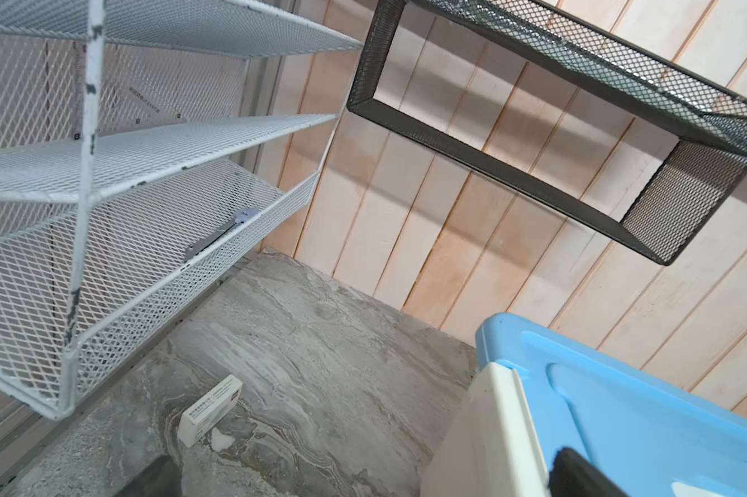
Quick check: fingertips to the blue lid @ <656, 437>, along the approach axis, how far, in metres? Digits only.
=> 0.116
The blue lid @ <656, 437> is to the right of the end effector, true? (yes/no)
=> Yes.
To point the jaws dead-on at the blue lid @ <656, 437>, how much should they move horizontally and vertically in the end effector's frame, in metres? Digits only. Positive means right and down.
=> (0.204, 0.131)
